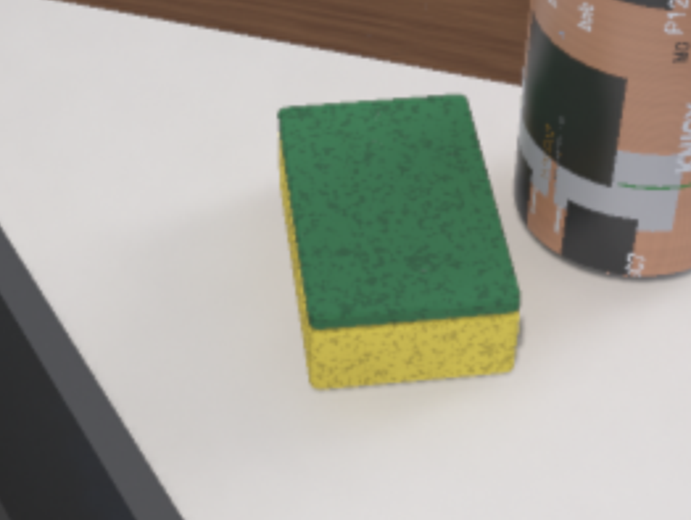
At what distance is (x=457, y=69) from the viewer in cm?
103.6

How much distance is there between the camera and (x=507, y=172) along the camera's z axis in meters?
0.61

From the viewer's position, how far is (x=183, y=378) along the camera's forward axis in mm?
540

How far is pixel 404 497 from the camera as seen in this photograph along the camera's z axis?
20.05 inches

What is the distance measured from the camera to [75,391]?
37.7 centimetres

